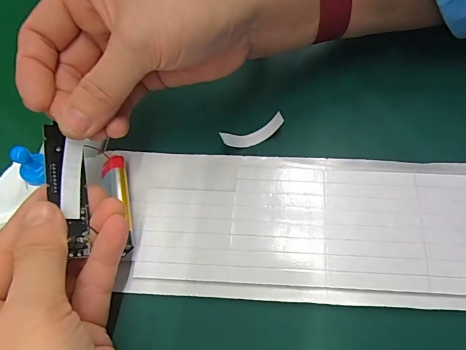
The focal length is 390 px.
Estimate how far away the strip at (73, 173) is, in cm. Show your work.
Edges: (73, 139), (69, 220)
Real span: about 3.8 cm
Apparent span = sqrt((73 - 69)^2 + (220 - 139)^2) = 81 px
Depth = focal length * real span / apparent span = 390 * 3.8 / 81 = 18.3 cm
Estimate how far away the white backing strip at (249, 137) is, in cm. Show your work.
Edges: (222, 142), (284, 120)
Real span: about 3.9 cm
Apparent span = sqrt((284 - 222)^2 + (142 - 120)^2) = 66 px
Depth = focal length * real span / apparent span = 390 * 3.9 / 66 = 23.0 cm
